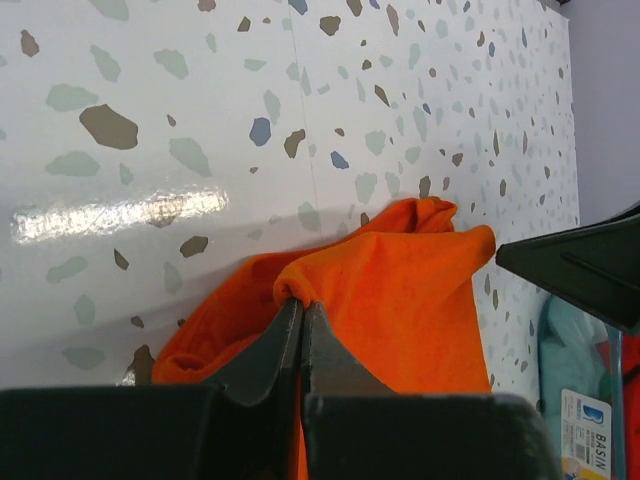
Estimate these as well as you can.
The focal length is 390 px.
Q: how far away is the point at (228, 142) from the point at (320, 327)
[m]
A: 0.115 m
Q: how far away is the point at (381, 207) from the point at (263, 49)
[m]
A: 0.122 m
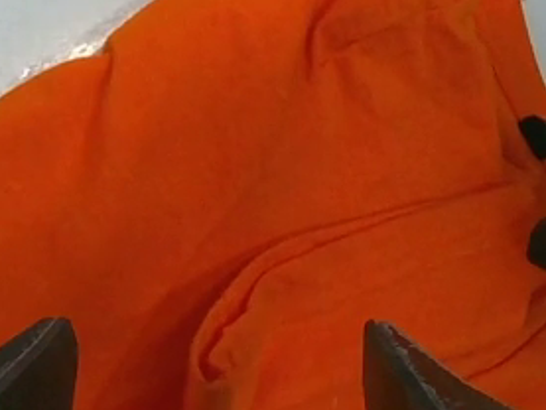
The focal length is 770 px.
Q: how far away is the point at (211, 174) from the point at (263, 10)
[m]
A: 0.050 m
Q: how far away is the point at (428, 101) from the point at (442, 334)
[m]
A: 0.076 m
